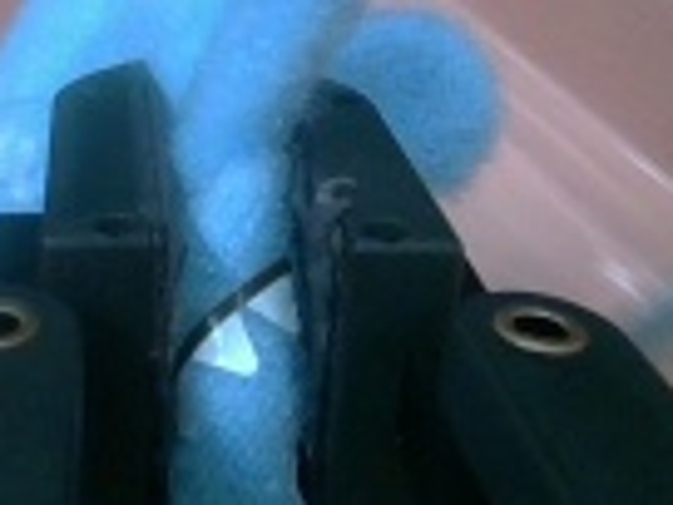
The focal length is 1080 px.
At what distance from the camera does the point at 467,482 appear? In inches, please. Estimated at 2.7 inches.
Please tell me the depth of the point at 353,309 as seen from the camera. In inches, please. The camera is 2.9 inches from the point at 353,309.
Distance of the point at 467,482 relative to the point at 413,353? In inches, please. Around 0.4 inches, point to point.
In terms of distance to the camera, which is greater: the point at 408,47 or the point at 413,353? The point at 408,47 is more distant.
